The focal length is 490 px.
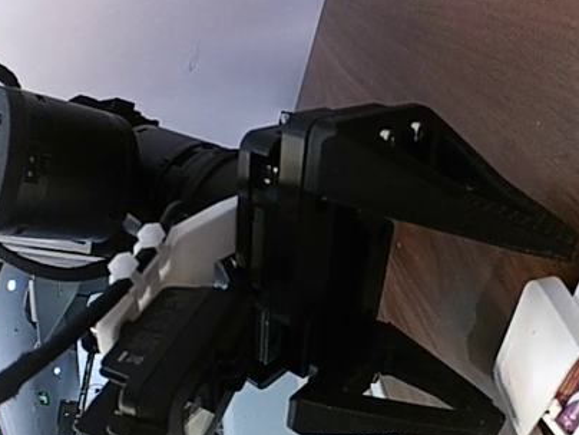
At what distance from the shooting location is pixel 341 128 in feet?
0.41

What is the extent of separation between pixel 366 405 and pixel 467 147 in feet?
0.32

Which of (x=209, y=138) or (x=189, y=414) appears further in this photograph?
(x=209, y=138)

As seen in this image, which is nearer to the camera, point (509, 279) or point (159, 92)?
point (509, 279)

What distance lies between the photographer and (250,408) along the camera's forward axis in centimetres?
64.7

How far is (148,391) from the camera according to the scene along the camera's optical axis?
0.10 m

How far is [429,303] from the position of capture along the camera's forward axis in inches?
9.80

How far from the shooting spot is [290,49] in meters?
0.64

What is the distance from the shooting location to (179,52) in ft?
2.03

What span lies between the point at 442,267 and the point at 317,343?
92 mm

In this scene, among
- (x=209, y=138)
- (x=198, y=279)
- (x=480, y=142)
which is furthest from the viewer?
(x=209, y=138)

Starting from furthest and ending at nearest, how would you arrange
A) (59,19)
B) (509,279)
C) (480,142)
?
(59,19)
(480,142)
(509,279)

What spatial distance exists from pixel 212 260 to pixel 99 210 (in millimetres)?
52

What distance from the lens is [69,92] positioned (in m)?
0.63

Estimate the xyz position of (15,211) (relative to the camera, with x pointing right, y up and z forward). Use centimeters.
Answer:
(-9.3, 0.3, 14.7)

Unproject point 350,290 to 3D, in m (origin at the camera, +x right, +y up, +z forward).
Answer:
(0.024, -0.029, 0.192)

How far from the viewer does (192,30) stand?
23.82 inches

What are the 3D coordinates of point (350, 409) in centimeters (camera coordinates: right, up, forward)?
(2.1, -6.7, 16.1)

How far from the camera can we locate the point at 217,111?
2.214 ft

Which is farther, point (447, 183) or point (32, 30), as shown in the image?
point (32, 30)

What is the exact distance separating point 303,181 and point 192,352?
0.06m

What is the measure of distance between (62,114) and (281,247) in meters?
0.09

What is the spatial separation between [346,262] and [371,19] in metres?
0.28
